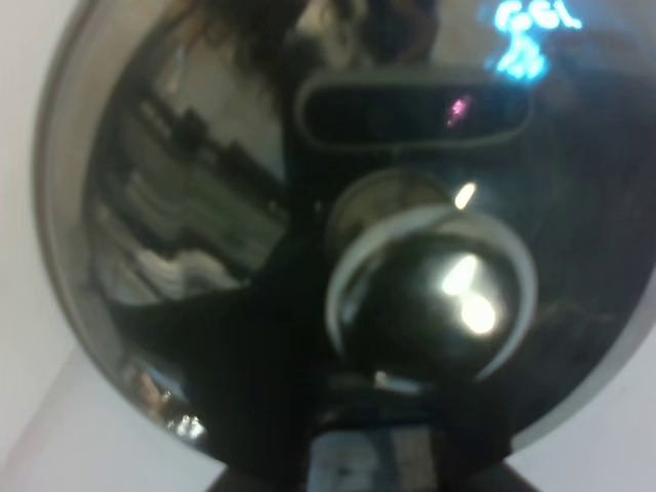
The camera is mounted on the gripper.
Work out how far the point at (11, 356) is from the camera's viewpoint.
16.8 inches
